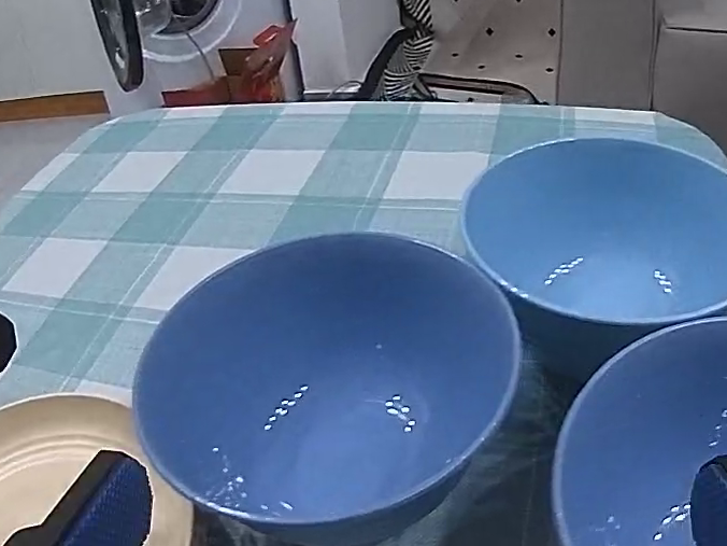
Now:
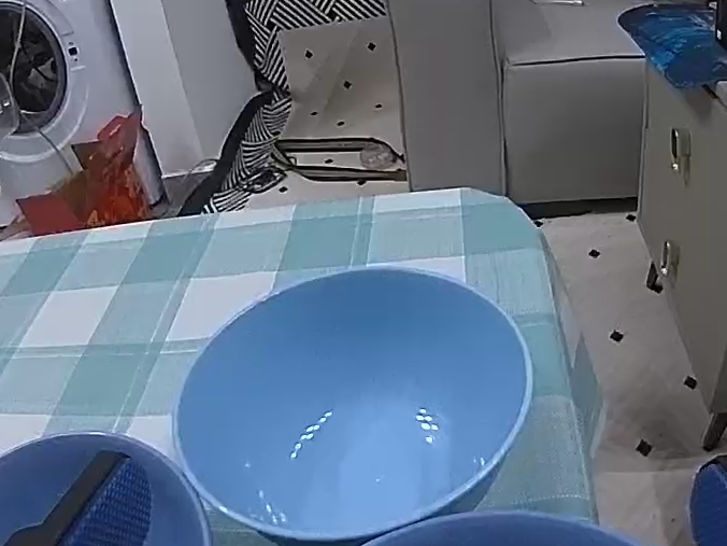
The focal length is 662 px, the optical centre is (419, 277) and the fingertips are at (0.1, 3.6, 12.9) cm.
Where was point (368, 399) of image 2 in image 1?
[607, 250]
